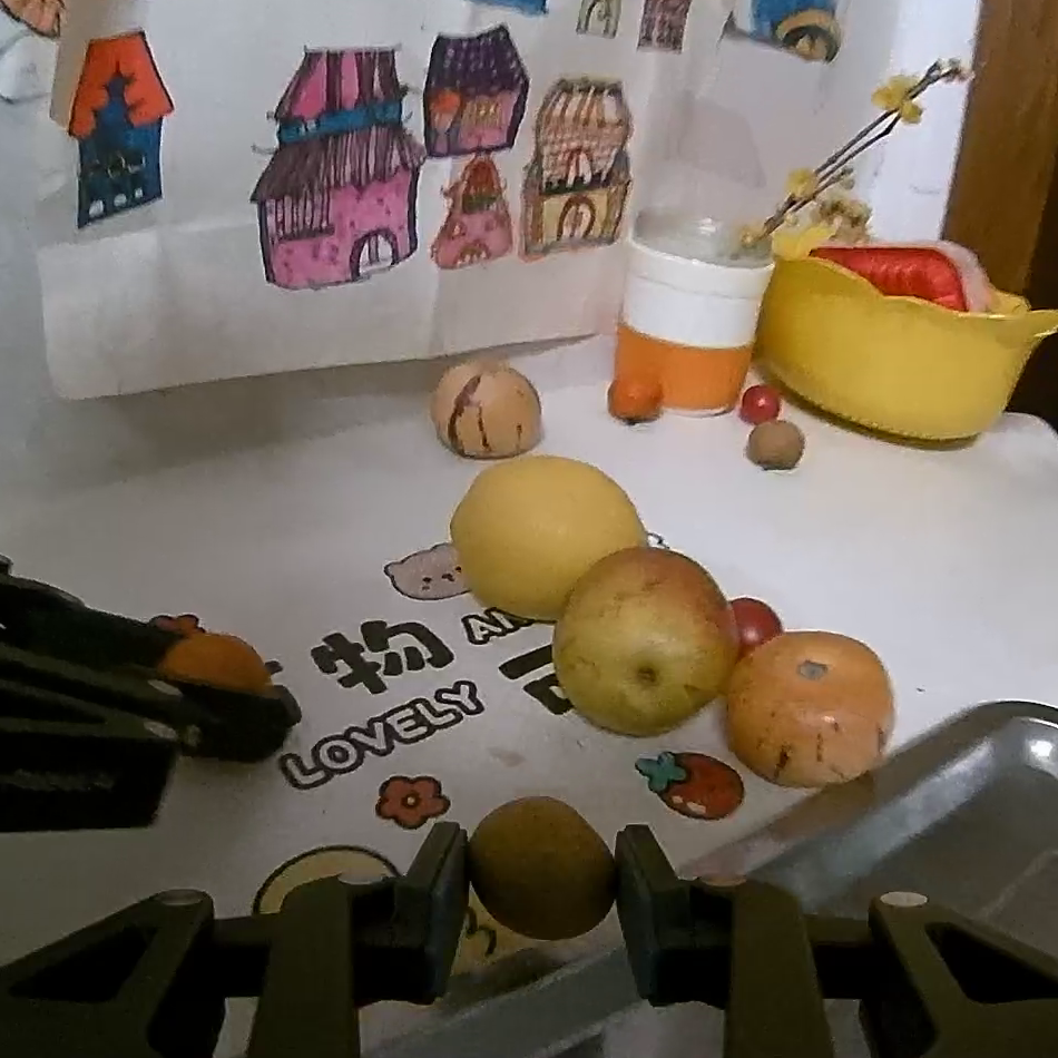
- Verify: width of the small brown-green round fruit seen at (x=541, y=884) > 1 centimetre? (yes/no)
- Yes.
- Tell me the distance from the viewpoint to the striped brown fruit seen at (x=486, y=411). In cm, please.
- 37.1 centimetres.
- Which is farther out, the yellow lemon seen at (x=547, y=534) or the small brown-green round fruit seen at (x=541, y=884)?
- The yellow lemon.
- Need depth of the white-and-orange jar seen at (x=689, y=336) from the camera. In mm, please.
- 433 millimetres.
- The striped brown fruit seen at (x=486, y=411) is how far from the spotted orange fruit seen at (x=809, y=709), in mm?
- 221 millimetres.
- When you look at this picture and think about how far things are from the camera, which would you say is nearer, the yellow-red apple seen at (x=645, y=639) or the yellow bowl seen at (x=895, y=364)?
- The yellow-red apple.
